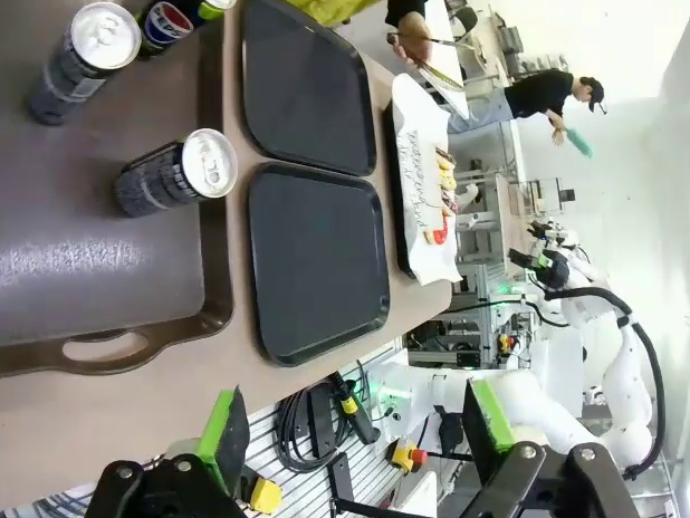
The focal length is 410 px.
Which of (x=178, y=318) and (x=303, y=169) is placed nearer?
(x=178, y=318)

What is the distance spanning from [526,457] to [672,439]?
481.2cm

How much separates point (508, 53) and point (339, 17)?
354.9 cm

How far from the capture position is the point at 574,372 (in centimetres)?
220.8

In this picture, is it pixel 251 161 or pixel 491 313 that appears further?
pixel 491 313

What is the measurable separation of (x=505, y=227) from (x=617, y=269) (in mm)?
1746

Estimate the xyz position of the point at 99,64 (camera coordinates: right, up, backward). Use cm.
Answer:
(-15.4, 12.3, -20.1)

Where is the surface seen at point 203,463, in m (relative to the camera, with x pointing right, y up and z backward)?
(-0.041, -0.059, -0.102)

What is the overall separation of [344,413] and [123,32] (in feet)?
2.712

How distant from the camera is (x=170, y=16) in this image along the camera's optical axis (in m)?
0.280

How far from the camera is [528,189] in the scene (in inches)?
129.74

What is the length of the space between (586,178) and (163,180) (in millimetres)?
4172

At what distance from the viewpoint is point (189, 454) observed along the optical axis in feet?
0.344

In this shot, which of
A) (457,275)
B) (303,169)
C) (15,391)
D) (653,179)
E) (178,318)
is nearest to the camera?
(15,391)

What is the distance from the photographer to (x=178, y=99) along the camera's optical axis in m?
0.387

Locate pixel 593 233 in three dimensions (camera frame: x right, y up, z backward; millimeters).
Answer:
(2483, 257, -3523)

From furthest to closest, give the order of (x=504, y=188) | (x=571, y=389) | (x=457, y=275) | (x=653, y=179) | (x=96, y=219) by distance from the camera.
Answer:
(x=653, y=179), (x=504, y=188), (x=571, y=389), (x=457, y=275), (x=96, y=219)

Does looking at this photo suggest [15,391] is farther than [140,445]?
No

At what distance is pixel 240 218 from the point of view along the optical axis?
462 mm

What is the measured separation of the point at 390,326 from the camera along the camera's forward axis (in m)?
0.764

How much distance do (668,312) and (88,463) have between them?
4.421m

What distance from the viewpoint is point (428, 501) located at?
1132 millimetres

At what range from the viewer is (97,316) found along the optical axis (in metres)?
0.305
